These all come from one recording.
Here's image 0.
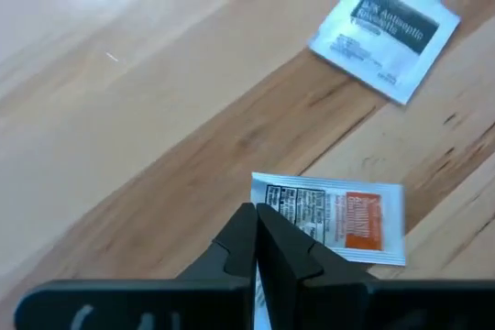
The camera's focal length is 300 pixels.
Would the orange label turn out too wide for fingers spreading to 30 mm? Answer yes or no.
no
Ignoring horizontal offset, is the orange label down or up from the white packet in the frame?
down
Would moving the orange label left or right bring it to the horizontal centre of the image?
left
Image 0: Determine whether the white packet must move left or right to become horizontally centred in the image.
left
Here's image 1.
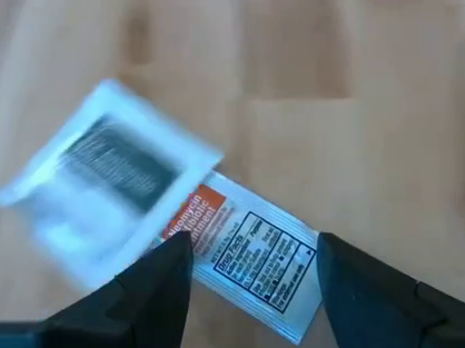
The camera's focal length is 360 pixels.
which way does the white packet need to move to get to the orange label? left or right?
right
